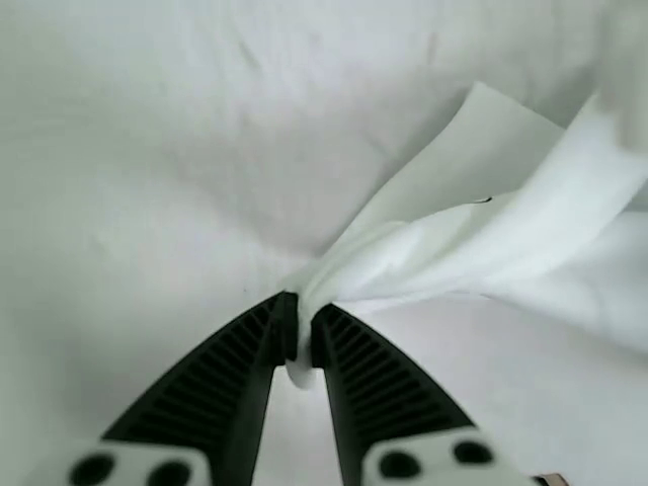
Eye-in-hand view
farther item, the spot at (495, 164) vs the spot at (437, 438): The spot at (495, 164).
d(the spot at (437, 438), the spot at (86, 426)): 23.6 cm.
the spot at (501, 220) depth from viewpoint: 15.7 cm.
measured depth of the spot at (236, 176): 20.2 cm.
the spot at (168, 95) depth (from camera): 19.3 cm.
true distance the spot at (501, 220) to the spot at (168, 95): 14.2 cm.
